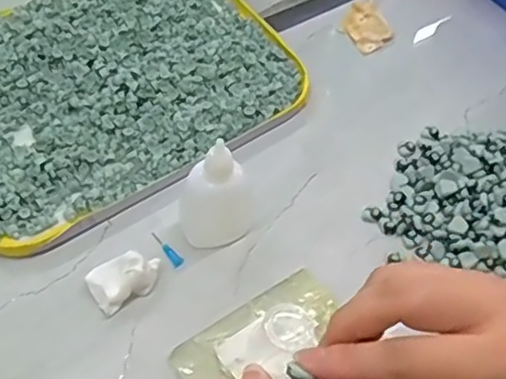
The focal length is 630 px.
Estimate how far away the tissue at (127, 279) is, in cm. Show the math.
Opposite edges: (93, 297), (159, 258)
Actual size ≈ 4.7 cm
Size in the image = √((159 - 93)² + (297 - 258)²) = 77 px
Depth = focal length · actual size / size in the image = 630 · 4.7 / 77 = 38.5 cm
